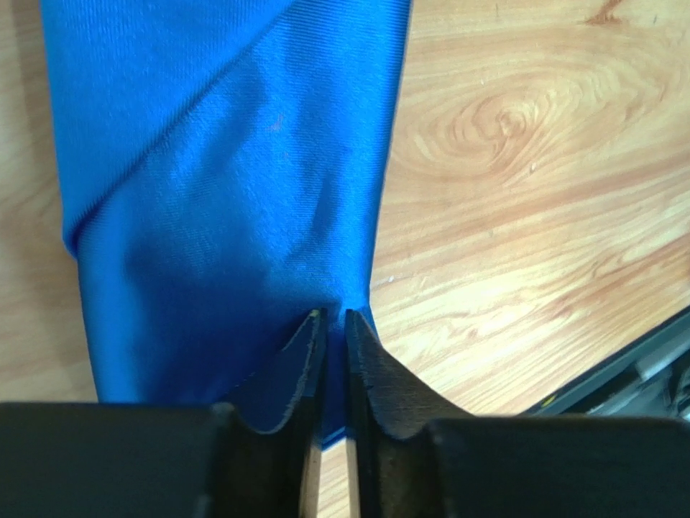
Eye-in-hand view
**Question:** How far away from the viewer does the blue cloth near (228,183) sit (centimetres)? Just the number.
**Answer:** 12.1

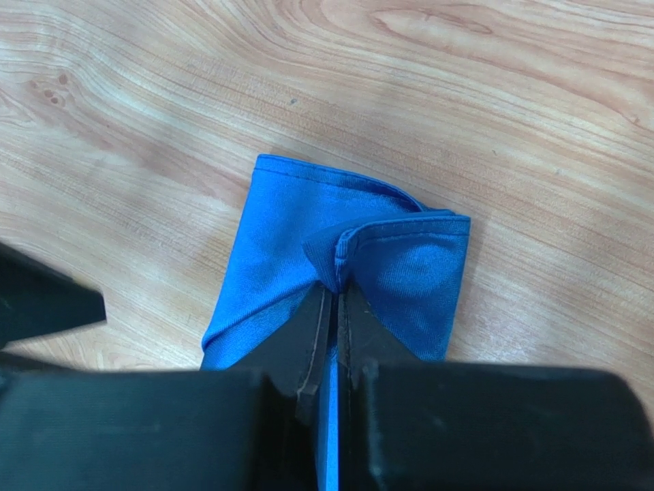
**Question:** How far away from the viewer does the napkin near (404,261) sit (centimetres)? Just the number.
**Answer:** 15.8

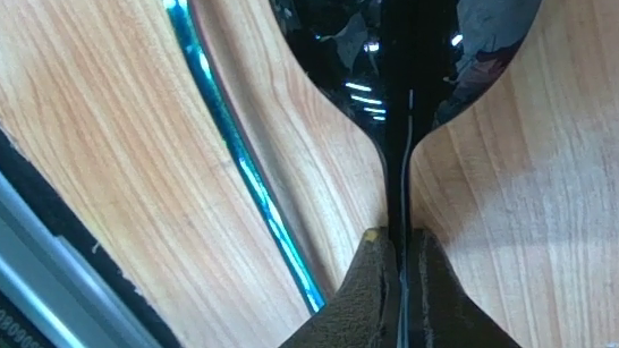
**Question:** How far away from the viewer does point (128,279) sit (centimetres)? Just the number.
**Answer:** 20.1

